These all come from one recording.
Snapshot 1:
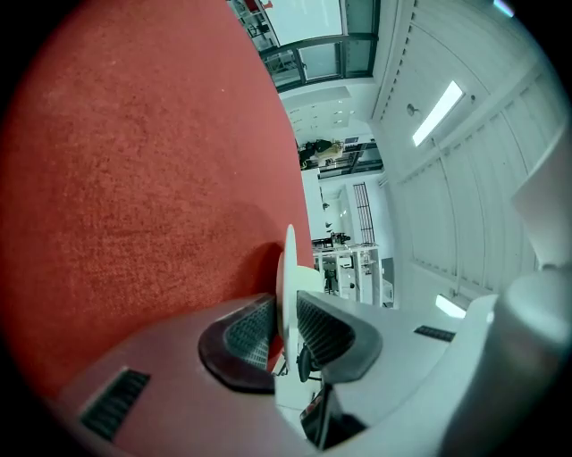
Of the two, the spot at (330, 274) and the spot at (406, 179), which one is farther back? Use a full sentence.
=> Between the spot at (330, 274) and the spot at (406, 179), the more distant from the lens is the spot at (330, 274).
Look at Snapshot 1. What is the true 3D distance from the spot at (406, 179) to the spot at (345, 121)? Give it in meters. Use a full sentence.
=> Taking depth into account, the spot at (406, 179) and the spot at (345, 121) are 1.69 m apart.
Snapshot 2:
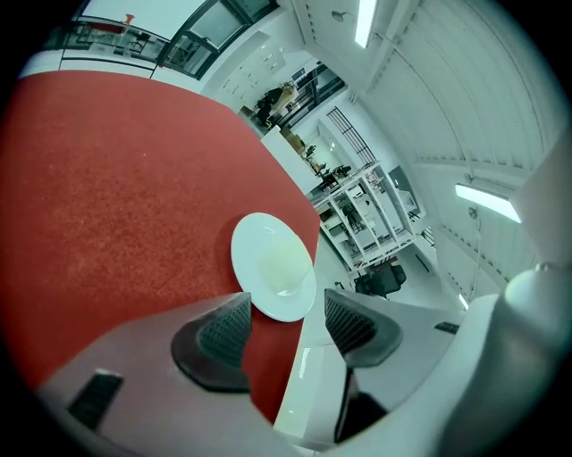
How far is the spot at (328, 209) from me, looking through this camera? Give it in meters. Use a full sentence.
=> From the viewpoint of this photo, the spot at (328, 209) is 2.62 m away.
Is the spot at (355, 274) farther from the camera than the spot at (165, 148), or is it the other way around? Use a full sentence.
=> As for the spot at (355, 274) and the spot at (165, 148), the farther away is the spot at (355, 274).
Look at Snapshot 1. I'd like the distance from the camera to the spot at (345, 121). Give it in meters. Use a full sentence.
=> The z-distance from the camera to the spot at (345, 121) is 2.27 m.
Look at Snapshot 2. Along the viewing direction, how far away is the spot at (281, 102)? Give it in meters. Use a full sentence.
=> The spot at (281, 102) is at a depth of 2.66 m.
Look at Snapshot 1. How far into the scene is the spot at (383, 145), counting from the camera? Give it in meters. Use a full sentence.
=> In camera coordinates, the spot at (383, 145) has a depth of 2.47 m.
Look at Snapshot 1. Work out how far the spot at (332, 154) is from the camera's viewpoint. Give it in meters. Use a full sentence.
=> The spot at (332, 154) has a depth from the camera of 3.40 m.
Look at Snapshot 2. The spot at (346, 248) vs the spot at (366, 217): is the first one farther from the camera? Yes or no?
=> yes
